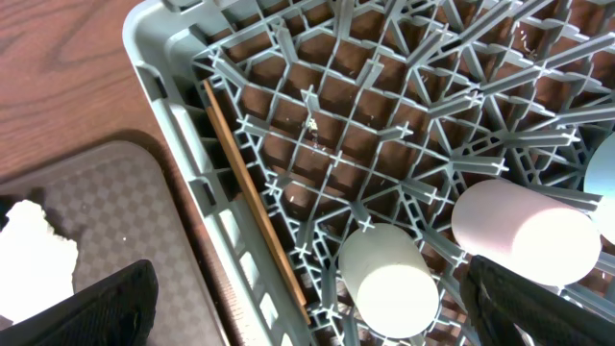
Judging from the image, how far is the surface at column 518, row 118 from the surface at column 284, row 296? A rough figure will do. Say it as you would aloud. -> Twenty-eight centimetres.
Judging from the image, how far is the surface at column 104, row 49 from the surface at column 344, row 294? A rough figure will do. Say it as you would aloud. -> Thirty-seven centimetres.
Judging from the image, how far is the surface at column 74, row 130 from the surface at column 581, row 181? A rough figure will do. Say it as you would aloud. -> Fifty-two centimetres.
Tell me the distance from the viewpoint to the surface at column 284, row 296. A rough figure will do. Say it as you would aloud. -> Thirty-one centimetres.
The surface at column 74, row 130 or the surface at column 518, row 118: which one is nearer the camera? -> The surface at column 518, row 118.
